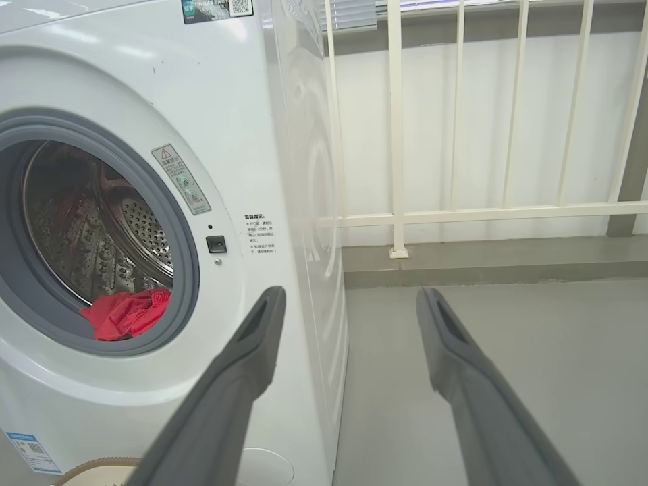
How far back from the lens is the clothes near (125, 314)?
52.9 centimetres
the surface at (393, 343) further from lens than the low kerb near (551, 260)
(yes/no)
no
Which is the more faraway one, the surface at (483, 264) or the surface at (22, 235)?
the surface at (483, 264)
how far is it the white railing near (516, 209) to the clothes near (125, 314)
128.0 centimetres
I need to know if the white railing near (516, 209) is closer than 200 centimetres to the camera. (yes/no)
yes
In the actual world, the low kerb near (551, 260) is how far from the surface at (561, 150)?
41.0 centimetres
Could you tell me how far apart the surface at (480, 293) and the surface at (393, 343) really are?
42.4 centimetres
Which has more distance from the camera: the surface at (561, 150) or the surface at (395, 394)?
the surface at (561, 150)
